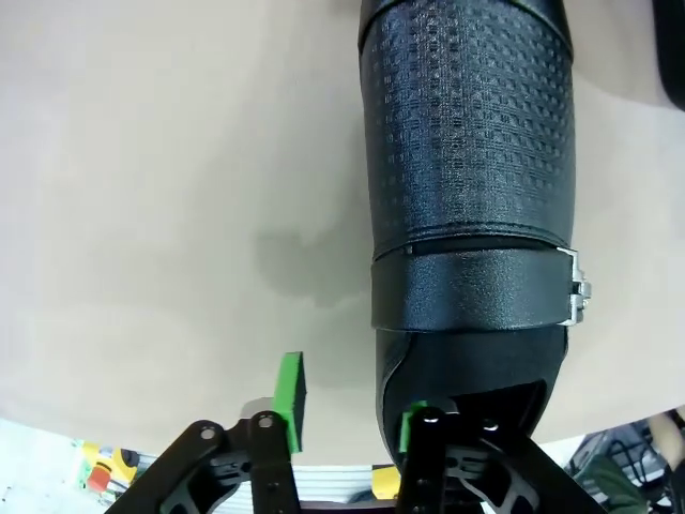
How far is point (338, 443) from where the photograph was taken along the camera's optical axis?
0.915ft

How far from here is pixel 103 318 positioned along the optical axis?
0.218 meters

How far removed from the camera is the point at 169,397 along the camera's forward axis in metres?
0.256

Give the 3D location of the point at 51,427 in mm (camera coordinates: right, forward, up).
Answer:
(-313, 308, -177)

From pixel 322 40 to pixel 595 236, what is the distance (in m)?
0.169

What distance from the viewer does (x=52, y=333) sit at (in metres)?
0.229

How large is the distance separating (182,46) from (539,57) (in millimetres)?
138

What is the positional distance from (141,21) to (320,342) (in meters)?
0.191

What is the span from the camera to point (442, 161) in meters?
0.098

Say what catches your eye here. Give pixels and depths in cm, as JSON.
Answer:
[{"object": "shoe", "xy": [471, 182], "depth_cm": 9.6}]

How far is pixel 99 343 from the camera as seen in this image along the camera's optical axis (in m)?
0.230

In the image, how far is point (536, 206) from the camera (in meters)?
0.099

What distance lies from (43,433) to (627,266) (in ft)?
2.832

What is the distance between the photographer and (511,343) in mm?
97

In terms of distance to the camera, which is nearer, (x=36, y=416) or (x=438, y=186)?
(x=438, y=186)

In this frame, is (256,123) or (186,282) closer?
(256,123)

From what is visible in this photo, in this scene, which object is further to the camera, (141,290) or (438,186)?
(141,290)

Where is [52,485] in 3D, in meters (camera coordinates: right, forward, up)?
(-0.514, 0.467, -0.395)
